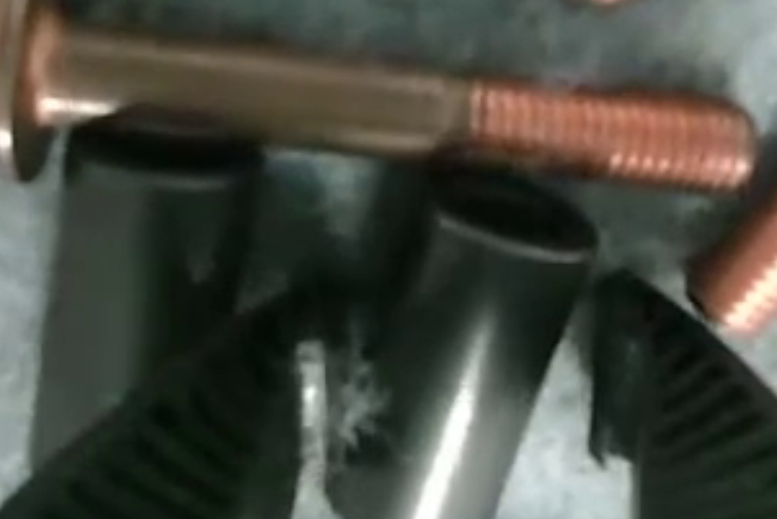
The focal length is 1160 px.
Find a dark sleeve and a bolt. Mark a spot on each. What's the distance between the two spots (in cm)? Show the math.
Dark sleeve: pixel (460, 380), depth ≈ 10.4 cm
Bolt: pixel (336, 96), depth ≈ 10.2 cm
Offset in the image plane ≈ 2.8 cm
Depth offset = 10.4 - 10.2 = 0.2 cm
Straight-line distance = √(offset in the image plane² + depth offset²) = √(2.8² + 0.2²) = 2.8 cm
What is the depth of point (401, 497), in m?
0.108
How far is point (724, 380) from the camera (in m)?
0.104
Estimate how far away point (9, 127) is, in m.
0.096
